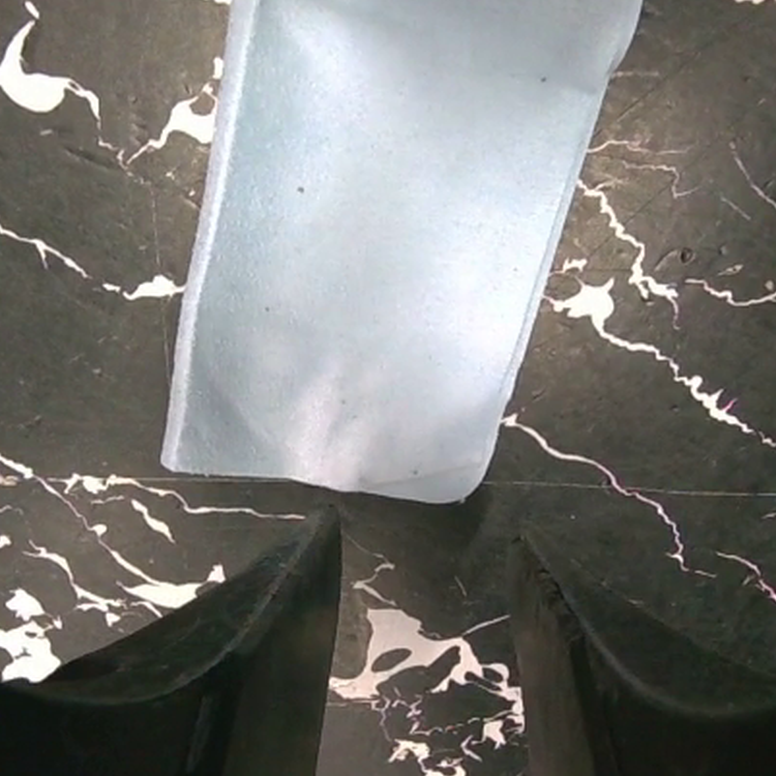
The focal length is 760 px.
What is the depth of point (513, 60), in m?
0.134
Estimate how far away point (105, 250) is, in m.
0.140
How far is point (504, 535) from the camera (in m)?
0.170
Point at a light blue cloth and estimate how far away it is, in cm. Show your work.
Pixel: (407, 117)
Edge pixels: (207, 186), (555, 241)
Apparent span = √((555 - 207)² + (241 - 186)²) = 352 px
Real span ≈ 6.6 cm
Distance from the camera = focal length × real span / apparent span = 760 × 6.6 / 352 = 14.2 cm
